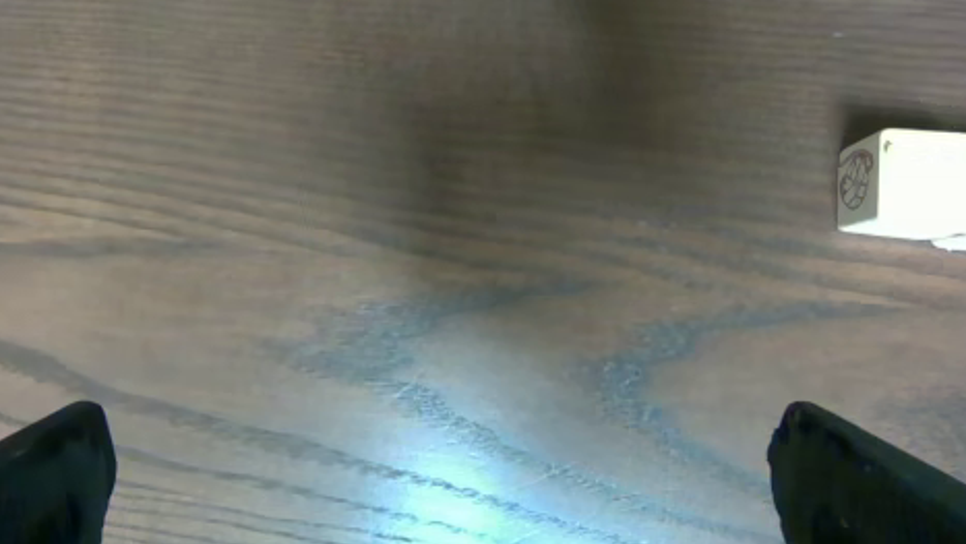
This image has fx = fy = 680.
Moving straight along its axis, the tool tip reaches the level of the plain cube at column 911, row 176 after 5in.
From the hand's current position, the plain cube at column 911, row 176 is to the right.
